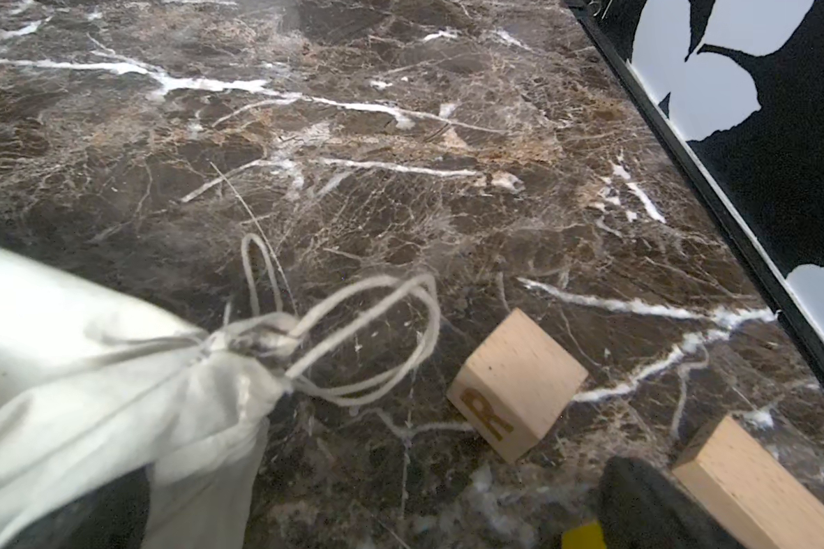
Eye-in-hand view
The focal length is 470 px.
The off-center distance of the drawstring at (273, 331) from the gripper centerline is 4 cm to the left.
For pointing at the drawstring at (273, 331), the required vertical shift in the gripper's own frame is down.
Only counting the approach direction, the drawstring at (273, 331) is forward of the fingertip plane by 8 cm.
